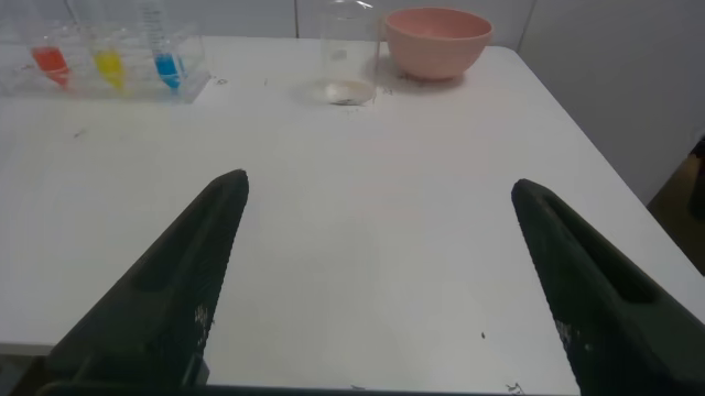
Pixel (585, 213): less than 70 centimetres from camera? Yes.
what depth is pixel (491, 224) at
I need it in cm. It's 30.4 centimetres away.
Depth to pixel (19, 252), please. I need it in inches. 10.7 inches or so.
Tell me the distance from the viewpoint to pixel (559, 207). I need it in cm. 9.8 centimetres.
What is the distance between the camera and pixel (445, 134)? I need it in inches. About 16.1 inches from the camera.
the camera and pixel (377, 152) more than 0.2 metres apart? Yes.
